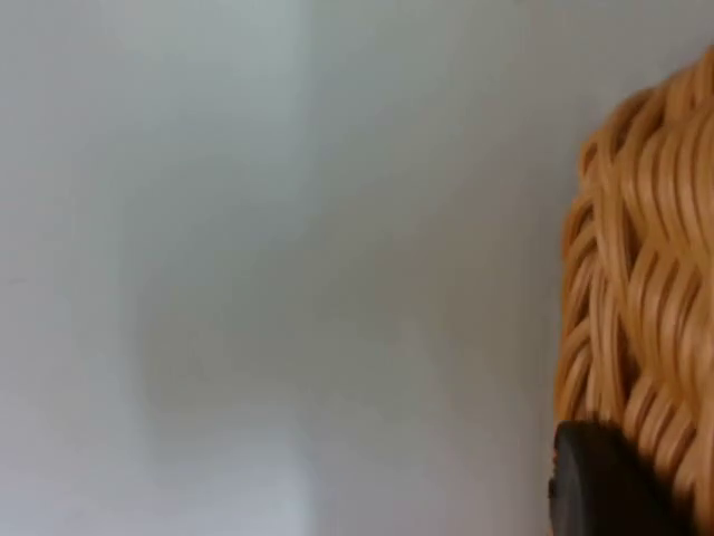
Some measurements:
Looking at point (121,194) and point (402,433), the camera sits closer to point (121,194).
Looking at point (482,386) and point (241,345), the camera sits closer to point (241,345).
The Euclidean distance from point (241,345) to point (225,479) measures 2.6 cm.
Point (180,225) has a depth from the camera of 11.8 cm.
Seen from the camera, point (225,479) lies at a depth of 12.9 cm.
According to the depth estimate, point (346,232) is 13.1 cm from the camera.
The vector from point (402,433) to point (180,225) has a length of 6.2 cm.
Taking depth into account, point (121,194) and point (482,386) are 8.3 cm apart.
